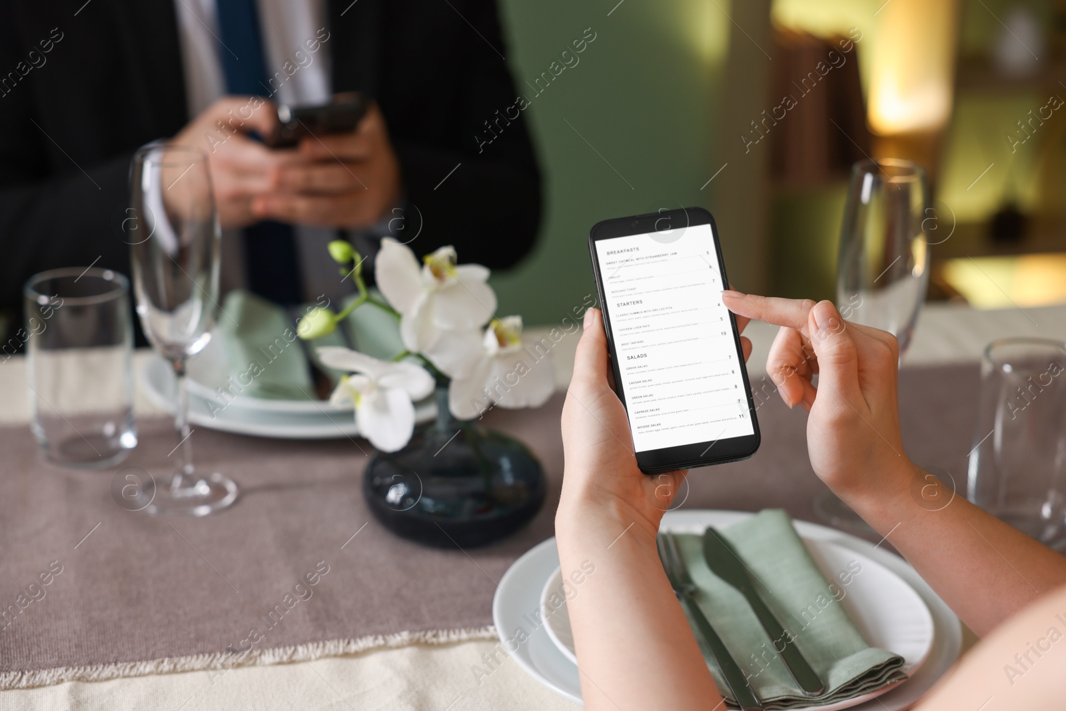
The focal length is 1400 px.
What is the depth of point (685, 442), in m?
0.714
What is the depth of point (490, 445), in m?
0.811
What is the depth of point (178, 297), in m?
0.824
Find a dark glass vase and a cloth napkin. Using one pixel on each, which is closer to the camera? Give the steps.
Dark glass vase: at (454, 484), depth ≈ 78.8 cm
Cloth napkin: at (282, 348), depth ≈ 93.7 cm
Compare the depths: 78.8 < 93.7
Closer: dark glass vase
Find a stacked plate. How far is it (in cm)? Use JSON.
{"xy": [245, 408], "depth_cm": 91.3}
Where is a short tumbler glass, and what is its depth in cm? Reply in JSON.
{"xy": [80, 364], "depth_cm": 87.4}
